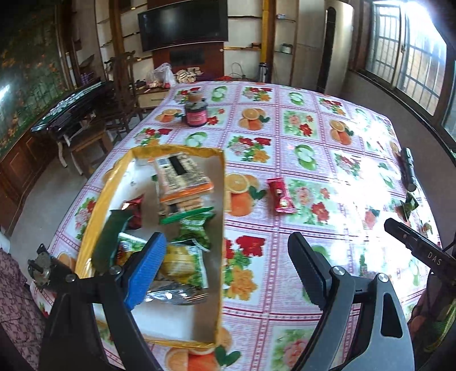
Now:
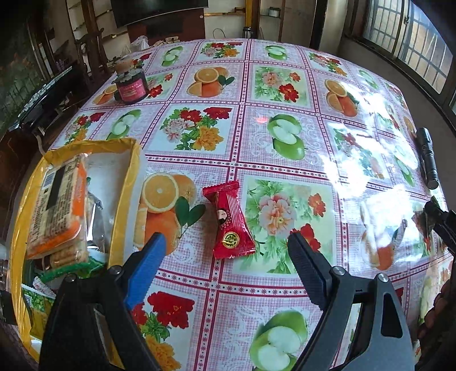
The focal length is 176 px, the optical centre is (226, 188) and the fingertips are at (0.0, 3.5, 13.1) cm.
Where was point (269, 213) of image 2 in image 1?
[300, 195]
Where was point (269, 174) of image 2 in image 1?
[298, 177]
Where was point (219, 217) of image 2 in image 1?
[277, 192]
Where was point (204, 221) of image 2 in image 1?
[266, 197]
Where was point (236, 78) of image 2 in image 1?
[271, 118]
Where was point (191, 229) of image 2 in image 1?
[260, 201]
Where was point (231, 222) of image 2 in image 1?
[284, 195]
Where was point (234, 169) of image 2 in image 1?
[279, 173]
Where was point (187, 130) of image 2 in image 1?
[246, 150]
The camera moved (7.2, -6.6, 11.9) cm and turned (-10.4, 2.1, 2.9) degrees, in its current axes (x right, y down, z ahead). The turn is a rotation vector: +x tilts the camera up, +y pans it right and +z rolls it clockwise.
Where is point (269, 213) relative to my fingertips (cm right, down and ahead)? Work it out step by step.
Match in image 1: (300, 195)
Lens distortion: small
Without the rotation = (300, 195) rotated by (10.4, -2.1, -2.9) degrees = (293, 159)
Parallax in y = 159 - 213 = -54 px
Pixels from centre = 159 - 188 = -29 px
Depth = (focal length · move down - pixels from centre · move ahead) / parallax = (176 · (-6.6) - (-29) · 11.9) / (-54) = (-1161.6 - (-345.1)) / (-54) = -816.5 / (-54) = 15.1 cm
Right of the camera = (x - centre x) · depth / focal length = (269 - 226) · 15.1 / 176 = 3.7 cm
Down from the camera = (y - centre y) · depth / focal length = (213 - 188) · 15.1 / 176 = 2.1 cm
From the fingertips = (right, down, depth) - fingertips = (3.7, 2.1, 15.1) - (0.0, 3.5, 13.1) = (3.7, -1.4, 2.0) cm
Is that point where the fingertips would close? no
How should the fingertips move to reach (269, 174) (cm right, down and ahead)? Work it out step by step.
Match in image 1: (298, 177)
Lens distortion: small
Without the rotation = (298, 177) rotated by (10.4, -2.1, -2.9) degrees = (291, 141)
Parallax in y = 141 - 174 = -33 px
Pixels from centre = 141 - 188 = -47 px
Depth = (focal length · move down - pixels from centre · move ahead) / parallax = (176 · (-6.6) - (-47) · 11.9) / (-33) = (-1161.6 - (-559.3)) / (-33) = -602.3 / (-33) = 18.3 cm
Right of the camera = (x - centre x) · depth / focal length = (269 - 226) · 18.3 / 176 = 4.5 cm
Down from the camera = (y - centre y) · depth / focal length = (174 - 188) · 18.3 / 176 = -1.5 cm
From the fingertips = (right, down, depth) - fingertips = (4.5, -1.5, 18.3) - (0.0, 3.5, 13.1) = (4.5, -5.0, 5.2) cm
Is that point where the fingertips would close? no
